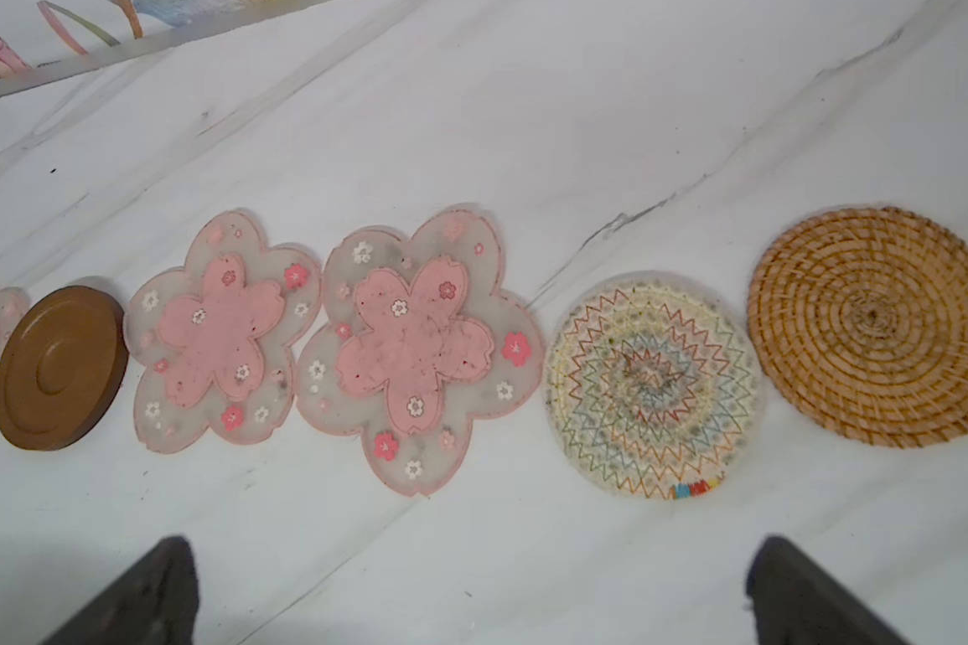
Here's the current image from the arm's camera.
Along the approach vector, what's the offset from the TCP to the straw-coloured woven round coaster seen at <883, 328>?
Roughly 15.5 centimetres ahead of the tips.
Could you tell me how far to the left or right the straw-coloured woven round coaster seen at <883, 328> is from the fingers?
From here, 19.7 centimetres to the right.
